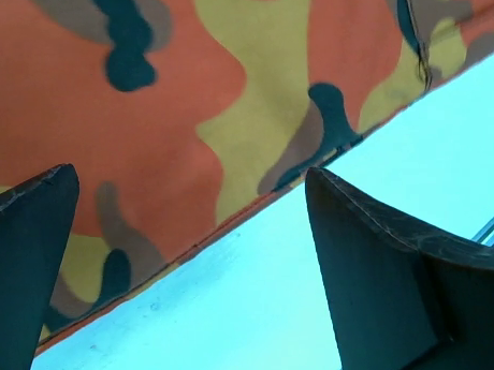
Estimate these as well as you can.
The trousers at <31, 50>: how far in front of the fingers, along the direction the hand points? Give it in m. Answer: About 0.043 m.
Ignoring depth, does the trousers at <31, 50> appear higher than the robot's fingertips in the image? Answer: Yes.
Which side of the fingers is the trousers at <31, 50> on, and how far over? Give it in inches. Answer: That's 2.4 in left.
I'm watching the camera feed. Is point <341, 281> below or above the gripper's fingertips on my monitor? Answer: In the camera image, point <341, 281> is below the gripper's fingertips.
